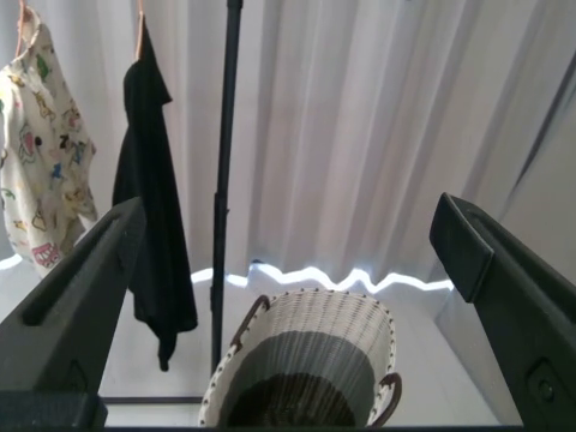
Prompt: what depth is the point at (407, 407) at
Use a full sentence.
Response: In camera coordinates, the point at (407, 407) has a depth of 1286 millimetres.

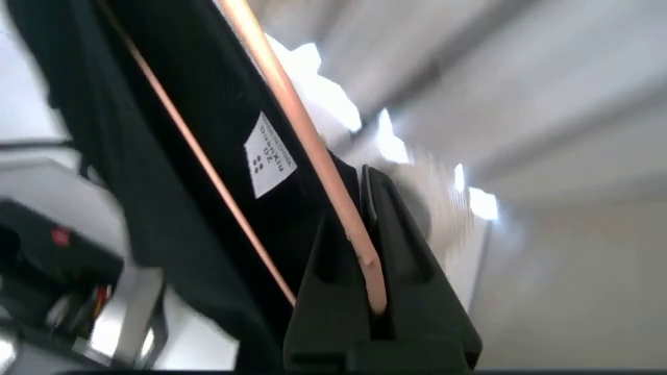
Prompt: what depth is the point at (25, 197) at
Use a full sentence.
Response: In camera coordinates, the point at (25, 197) has a depth of 700 millimetres.

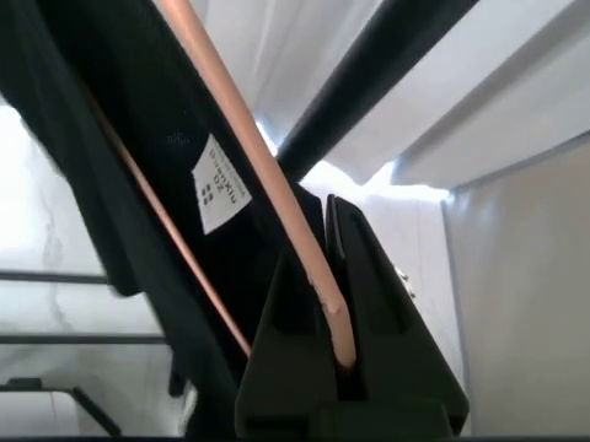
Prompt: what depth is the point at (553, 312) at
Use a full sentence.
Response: In camera coordinates, the point at (553, 312) has a depth of 1070 millimetres.

